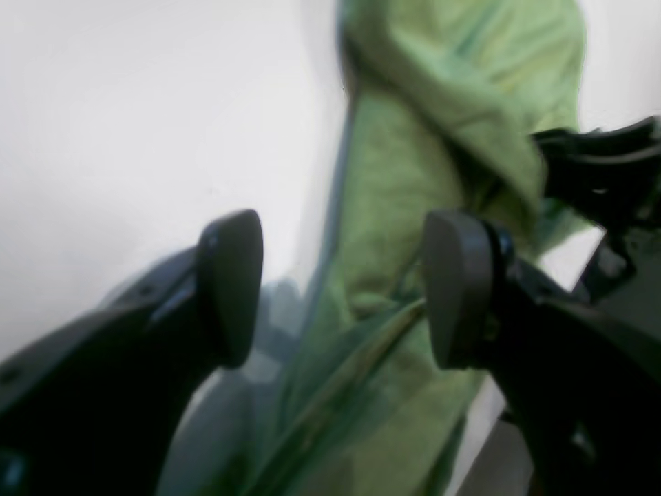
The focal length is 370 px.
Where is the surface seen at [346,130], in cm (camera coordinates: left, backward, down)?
(-0.8, -17.3, -5.4)

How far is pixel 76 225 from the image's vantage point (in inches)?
4.35

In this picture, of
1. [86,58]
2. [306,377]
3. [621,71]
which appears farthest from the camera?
[621,71]

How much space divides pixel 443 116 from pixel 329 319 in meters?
0.107

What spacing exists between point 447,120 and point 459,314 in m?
0.119

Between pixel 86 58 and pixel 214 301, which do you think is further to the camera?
pixel 86 58

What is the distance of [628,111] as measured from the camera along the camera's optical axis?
1.482ft

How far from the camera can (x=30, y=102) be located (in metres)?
0.105

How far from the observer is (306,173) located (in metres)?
0.159

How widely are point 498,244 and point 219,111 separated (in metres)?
0.106

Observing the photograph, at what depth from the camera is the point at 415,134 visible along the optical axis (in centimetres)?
17.8

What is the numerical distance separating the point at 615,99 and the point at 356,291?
17.91 inches

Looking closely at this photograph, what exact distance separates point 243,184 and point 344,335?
7.5 centimetres

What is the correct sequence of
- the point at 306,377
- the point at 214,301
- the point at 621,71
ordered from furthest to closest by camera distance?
the point at 621,71, the point at 306,377, the point at 214,301

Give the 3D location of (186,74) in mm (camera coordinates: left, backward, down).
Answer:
(49, -130, -59)

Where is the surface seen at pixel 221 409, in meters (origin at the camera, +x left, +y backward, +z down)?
(0.039, -0.136, 0.058)

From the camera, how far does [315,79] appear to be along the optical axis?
0.162 metres

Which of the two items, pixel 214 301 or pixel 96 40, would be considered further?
pixel 96 40

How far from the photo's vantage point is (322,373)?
15.4cm

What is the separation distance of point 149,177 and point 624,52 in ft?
1.876

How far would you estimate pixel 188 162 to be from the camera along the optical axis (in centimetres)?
13.0

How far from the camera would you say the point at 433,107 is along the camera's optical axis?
0.171 metres

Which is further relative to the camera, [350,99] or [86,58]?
[350,99]
